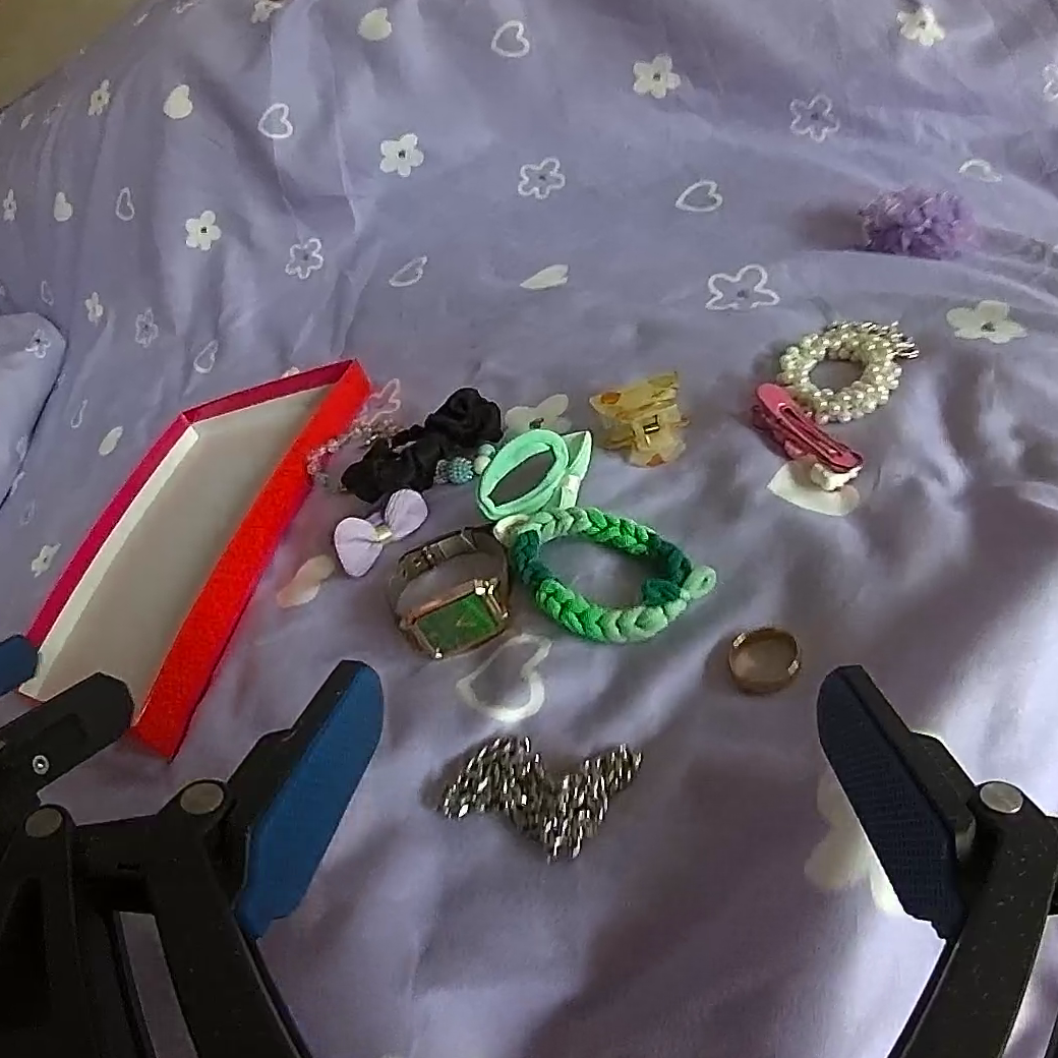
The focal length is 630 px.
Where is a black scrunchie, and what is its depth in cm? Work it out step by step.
Position in the image: (467, 422)
Opposite edges: (355, 494), (496, 405)
Apparent span = √((496 - 355)² + (494 - 405)²) = 167 px
Physical span ≈ 8.3 cm
Distance = focal length × physical span / apparent span = 630 × 8.3 / 167 = 31.3 cm
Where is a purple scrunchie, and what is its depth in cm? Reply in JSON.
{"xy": [930, 225], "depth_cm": 31.7}
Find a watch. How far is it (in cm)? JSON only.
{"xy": [467, 615], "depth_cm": 22.5}
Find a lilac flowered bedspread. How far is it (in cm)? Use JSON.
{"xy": [569, 147], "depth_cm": 49.3}
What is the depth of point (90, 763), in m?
0.231
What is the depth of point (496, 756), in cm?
18.3
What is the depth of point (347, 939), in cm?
13.7
